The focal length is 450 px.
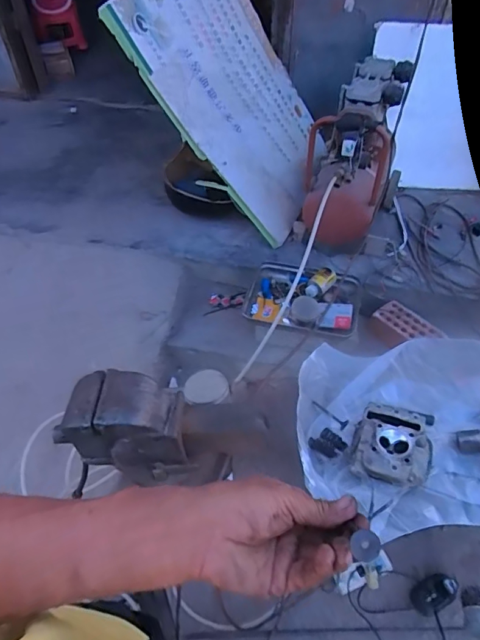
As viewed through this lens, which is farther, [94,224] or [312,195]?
[94,224]

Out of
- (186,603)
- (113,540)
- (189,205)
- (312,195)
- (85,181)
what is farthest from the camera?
(85,181)

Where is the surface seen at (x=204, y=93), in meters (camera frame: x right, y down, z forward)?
(-0.115, -0.740, 1.463)

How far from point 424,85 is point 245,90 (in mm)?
736

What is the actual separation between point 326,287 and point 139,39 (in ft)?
3.02

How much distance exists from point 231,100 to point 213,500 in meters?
1.50

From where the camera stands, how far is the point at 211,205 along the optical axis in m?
1.59

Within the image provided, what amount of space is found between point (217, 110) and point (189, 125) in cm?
18.0

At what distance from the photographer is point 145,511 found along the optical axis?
0.33m

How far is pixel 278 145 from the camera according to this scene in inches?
64.89

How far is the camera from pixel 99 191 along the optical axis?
1.80 metres

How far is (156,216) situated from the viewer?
1681mm

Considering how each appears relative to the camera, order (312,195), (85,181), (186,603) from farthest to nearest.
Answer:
(85,181)
(312,195)
(186,603)

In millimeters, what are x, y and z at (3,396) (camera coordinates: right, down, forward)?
(-772, 250, 1463)

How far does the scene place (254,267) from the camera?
1.55 metres

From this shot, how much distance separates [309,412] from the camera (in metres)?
0.82

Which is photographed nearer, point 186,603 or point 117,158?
point 186,603

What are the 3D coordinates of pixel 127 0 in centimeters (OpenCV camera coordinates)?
(-32.2, -91.5, 128.0)

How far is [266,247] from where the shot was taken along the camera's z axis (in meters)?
1.60

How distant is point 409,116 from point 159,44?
3.295 feet

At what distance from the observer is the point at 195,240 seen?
1544mm

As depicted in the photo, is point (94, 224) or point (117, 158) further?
point (117, 158)

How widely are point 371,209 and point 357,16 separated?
98.8cm
